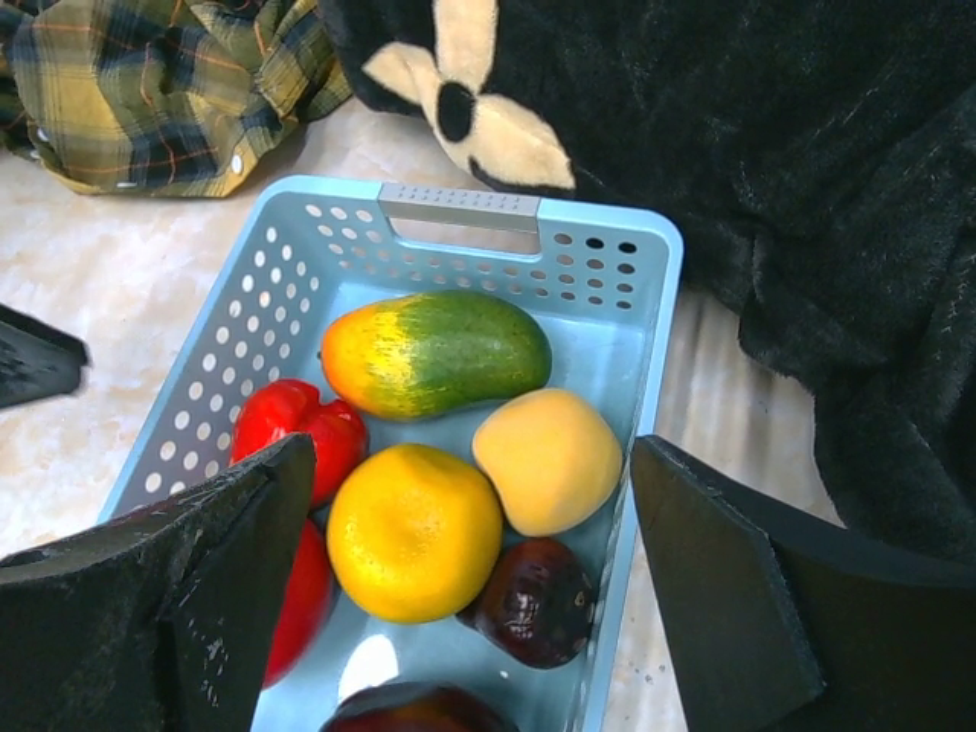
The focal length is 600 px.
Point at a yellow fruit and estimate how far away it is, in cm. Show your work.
Position in the image: (415, 519)
Edges: (373, 615), (452, 457)
Span in the image = sqrt((452 - 373)^2 + (615 - 457)^2) = 177 px
Actual span ≈ 7.3 cm
Depth = focal length * actual span / span in the image = 600 * 7.3 / 177 = 24.7 cm
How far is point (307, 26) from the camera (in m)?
0.404
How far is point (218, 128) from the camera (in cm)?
41.3
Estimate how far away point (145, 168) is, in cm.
44.7
